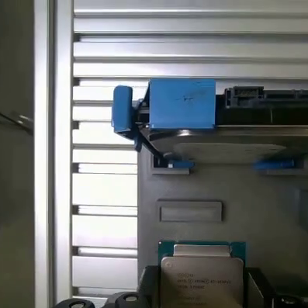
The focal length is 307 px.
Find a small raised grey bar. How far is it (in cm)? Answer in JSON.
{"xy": [189, 209], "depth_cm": 26.6}
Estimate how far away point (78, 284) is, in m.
0.29
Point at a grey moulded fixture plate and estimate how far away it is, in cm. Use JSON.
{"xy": [254, 202], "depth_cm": 27.1}
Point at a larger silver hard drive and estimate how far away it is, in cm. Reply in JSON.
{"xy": [254, 125], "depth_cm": 12.4}
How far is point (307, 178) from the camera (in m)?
0.27
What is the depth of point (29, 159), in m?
1.11
